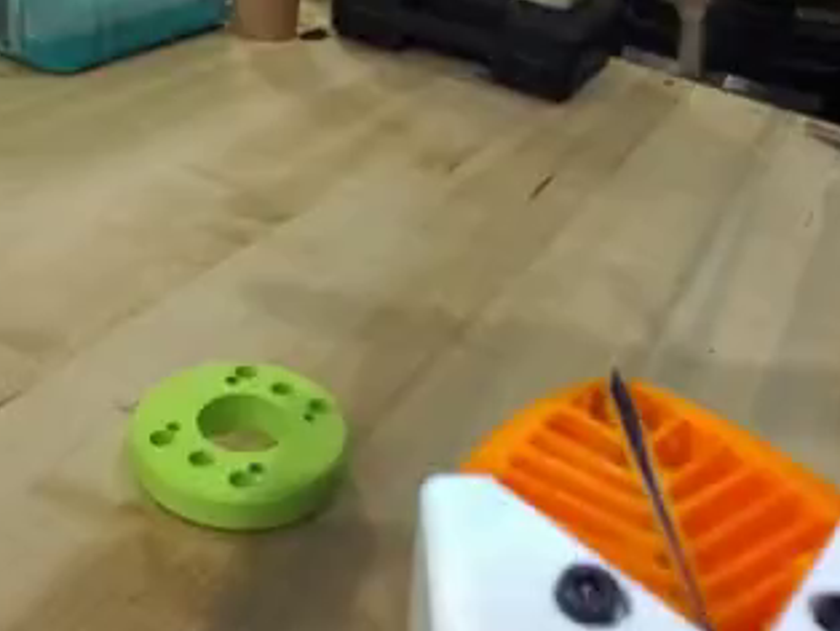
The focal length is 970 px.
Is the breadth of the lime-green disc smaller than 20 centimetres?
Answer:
Yep
